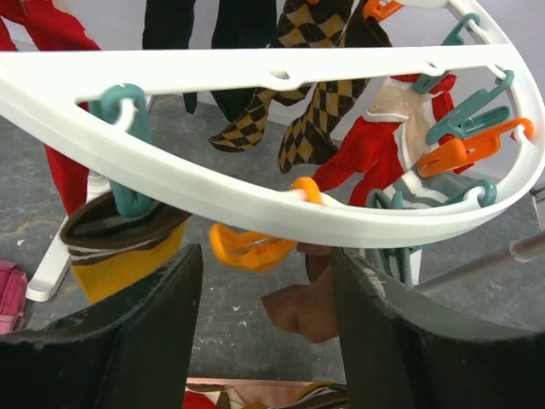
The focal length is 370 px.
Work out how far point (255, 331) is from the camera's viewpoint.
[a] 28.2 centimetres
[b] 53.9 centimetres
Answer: [b] 53.9 centimetres
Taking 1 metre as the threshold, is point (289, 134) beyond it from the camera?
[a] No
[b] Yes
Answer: [a] No
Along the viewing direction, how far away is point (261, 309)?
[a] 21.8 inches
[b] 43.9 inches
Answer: [a] 21.8 inches
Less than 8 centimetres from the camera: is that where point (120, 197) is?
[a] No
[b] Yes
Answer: [a] No
